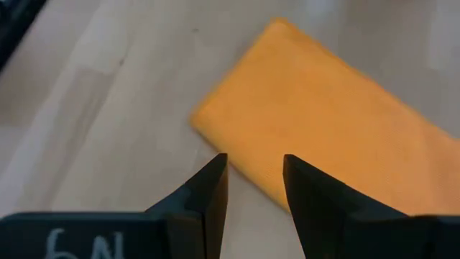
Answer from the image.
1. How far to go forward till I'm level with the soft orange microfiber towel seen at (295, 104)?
Approximately 118 mm.
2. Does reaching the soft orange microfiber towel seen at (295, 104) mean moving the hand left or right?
My answer: right.
